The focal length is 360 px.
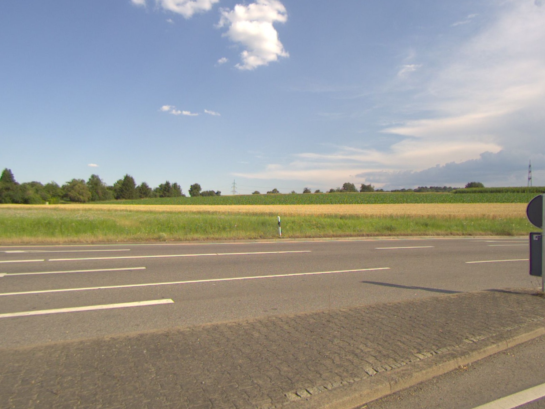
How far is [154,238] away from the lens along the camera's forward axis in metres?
15.0

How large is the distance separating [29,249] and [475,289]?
40.6 ft

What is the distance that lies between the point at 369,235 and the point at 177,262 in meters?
12.1

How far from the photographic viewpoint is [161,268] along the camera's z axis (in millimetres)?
8627

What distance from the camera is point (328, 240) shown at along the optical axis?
1619cm

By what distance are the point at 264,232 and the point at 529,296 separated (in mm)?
11975

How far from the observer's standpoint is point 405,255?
11.8 m

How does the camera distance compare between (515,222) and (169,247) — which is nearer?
(169,247)

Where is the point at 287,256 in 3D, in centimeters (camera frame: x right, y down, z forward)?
(45, 152, 1100)

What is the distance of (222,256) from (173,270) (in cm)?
265

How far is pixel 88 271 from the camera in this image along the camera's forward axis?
7.99 metres

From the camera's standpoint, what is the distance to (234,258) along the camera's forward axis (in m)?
10.5

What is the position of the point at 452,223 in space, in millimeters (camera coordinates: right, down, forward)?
(11646, 1175, 23899)

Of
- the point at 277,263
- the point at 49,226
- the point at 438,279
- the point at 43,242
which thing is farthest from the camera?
the point at 49,226

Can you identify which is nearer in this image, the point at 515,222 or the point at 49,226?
the point at 49,226

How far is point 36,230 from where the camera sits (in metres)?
15.1

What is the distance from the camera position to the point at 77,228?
1607 centimetres

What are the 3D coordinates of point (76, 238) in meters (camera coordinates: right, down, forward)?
(-7.85, 1.30, 14.06)

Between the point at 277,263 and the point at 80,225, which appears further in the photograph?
the point at 80,225

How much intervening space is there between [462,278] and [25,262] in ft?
34.7

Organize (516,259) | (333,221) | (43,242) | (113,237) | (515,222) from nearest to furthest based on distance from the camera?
(516,259) → (43,242) → (113,237) → (333,221) → (515,222)

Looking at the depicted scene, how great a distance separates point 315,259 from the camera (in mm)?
10744

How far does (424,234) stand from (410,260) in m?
10.6
